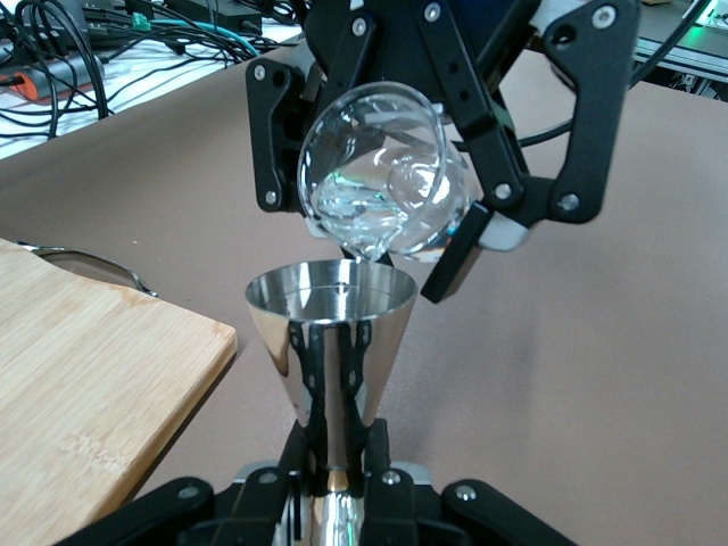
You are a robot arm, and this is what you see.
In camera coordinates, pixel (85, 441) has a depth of 20.1 centimeters.
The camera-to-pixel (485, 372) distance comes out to 29.3 centimeters.
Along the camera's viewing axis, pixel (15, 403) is 21.0 centimeters out.
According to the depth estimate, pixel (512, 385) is 28.8 centimeters from the camera.
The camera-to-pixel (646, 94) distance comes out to 90.0 centimeters.
